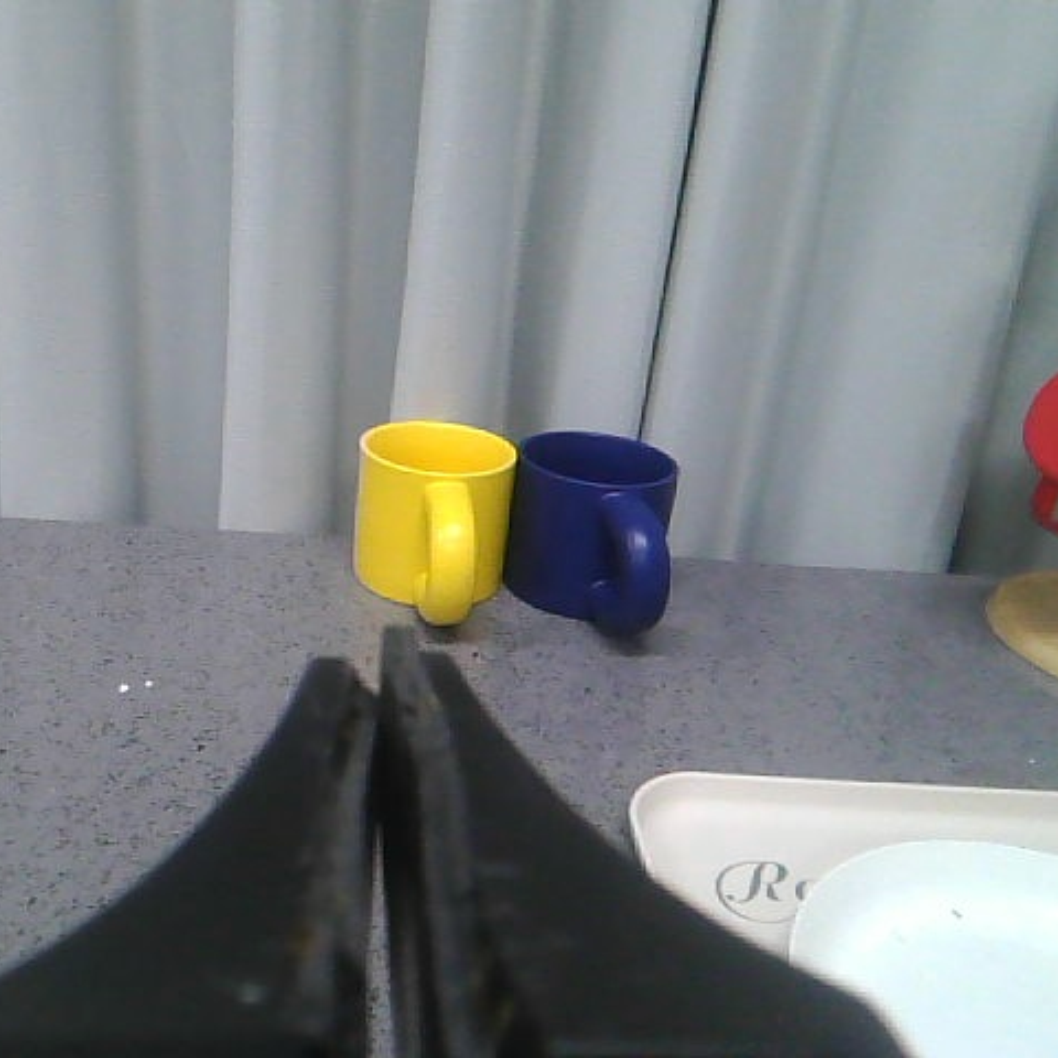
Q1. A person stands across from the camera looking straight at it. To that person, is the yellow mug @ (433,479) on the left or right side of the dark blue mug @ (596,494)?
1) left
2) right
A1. 2

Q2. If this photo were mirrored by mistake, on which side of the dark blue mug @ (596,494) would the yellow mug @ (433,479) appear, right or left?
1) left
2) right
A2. 2

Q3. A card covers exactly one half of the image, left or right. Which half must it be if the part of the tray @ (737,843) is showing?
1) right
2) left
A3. 2

